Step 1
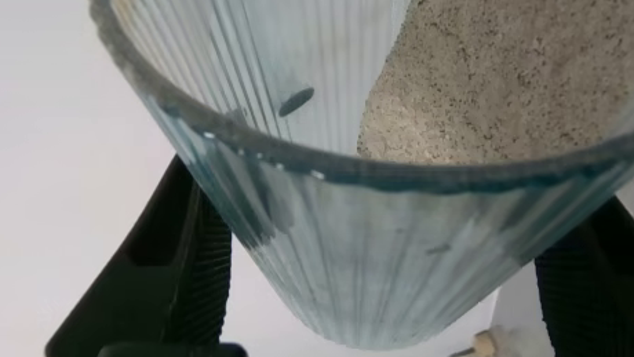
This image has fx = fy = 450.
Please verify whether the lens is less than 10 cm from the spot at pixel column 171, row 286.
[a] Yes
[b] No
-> [a] Yes
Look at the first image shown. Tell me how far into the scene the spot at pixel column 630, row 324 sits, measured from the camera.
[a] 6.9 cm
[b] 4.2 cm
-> [a] 6.9 cm
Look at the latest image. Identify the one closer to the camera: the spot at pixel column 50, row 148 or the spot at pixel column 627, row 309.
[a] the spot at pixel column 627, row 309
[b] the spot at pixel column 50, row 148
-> [a] the spot at pixel column 627, row 309
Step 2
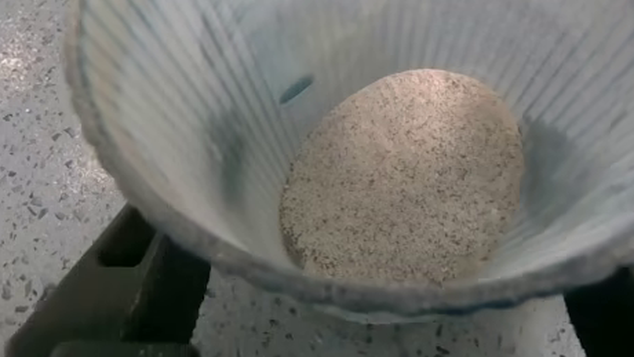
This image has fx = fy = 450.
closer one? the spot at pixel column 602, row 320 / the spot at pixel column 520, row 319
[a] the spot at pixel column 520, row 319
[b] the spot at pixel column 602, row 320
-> [b] the spot at pixel column 602, row 320
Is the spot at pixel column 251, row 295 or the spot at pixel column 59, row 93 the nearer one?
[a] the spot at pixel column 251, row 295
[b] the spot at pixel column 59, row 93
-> [a] the spot at pixel column 251, row 295
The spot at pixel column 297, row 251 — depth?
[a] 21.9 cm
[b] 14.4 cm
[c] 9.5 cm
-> [b] 14.4 cm
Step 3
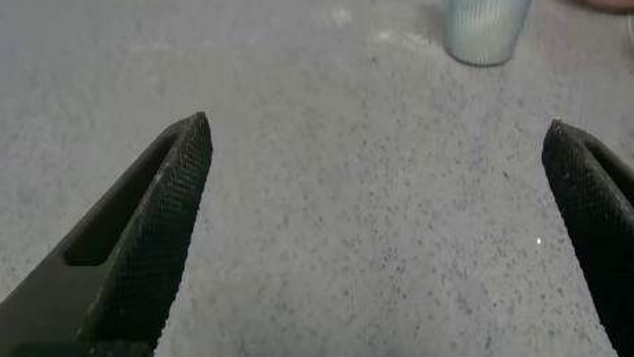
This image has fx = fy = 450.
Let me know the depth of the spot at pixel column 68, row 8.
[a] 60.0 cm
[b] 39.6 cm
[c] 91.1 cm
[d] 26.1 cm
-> [a] 60.0 cm
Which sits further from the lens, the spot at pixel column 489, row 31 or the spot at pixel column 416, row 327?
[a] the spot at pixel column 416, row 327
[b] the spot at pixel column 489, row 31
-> [b] the spot at pixel column 489, row 31
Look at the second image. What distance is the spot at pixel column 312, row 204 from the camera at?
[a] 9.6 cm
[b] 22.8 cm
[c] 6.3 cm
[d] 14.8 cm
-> [d] 14.8 cm
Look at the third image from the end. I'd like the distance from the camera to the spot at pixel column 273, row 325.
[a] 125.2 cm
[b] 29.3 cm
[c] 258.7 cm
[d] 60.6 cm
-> [d] 60.6 cm
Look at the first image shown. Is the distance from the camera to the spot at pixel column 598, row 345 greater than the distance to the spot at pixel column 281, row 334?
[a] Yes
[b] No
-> [b] No
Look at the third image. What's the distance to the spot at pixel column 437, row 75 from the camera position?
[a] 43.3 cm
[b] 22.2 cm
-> [a] 43.3 cm
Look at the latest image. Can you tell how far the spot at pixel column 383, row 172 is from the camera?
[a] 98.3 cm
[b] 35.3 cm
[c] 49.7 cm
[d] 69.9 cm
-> [b] 35.3 cm
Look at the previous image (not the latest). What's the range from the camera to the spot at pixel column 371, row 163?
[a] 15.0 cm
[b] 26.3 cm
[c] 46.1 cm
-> [a] 15.0 cm
